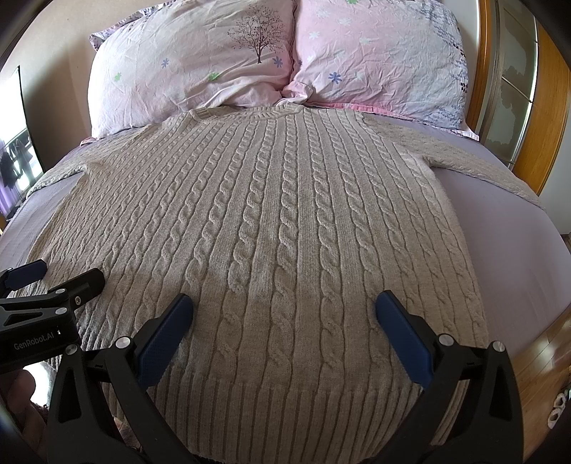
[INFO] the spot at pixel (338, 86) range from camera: 13.5 inches.
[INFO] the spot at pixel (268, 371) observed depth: 3.4 inches.
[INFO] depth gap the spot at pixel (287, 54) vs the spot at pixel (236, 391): 10.2 inches.
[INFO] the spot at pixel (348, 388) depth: 3.1 inches.
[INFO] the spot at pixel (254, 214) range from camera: 6.3 inches.
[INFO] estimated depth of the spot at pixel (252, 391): 3.1 inches.
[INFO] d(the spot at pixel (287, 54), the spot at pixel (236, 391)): 20.0 inches.
